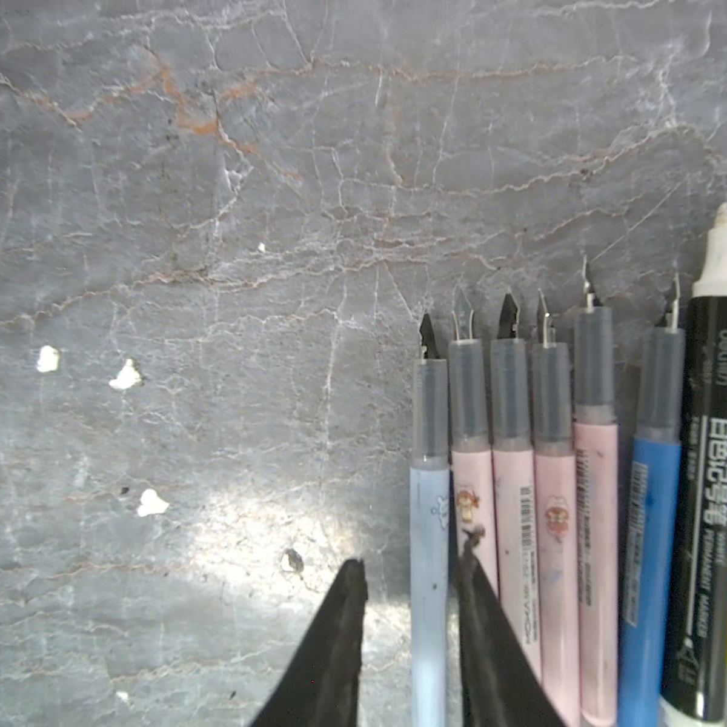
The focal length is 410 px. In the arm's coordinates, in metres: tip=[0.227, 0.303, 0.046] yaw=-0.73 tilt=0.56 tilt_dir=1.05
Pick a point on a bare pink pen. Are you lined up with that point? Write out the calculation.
Bare pink pen: at (552, 357)
Where the gripper would land: (414, 540)
Gap right in the picture ≈ 0.040 m
Gap up in the picture ≈ 0.049 m
Picture right, in the arm's axes = (cos(yaw), sin(yaw)) = (cos(-0.73), sin(-0.73)) = (0.745, -0.667)
Picture up, in the arm's axes = (-sin(yaw), cos(yaw)) = (0.667, 0.745)
Move = gap right · picture right + gap up · picture up = 0.040 · (0.745, -0.667) + 0.049 · (0.667, 0.745) = (0.062, 0.010) m
Goal = tip + move = (0.227, 0.303) + (0.062, 0.010) = (0.289, 0.313) m
Length of the move = √(0.062² + 0.010²) = 0.063 m
Lined up (within 0.02 m)? 0.063 ≥ 0.02, so no
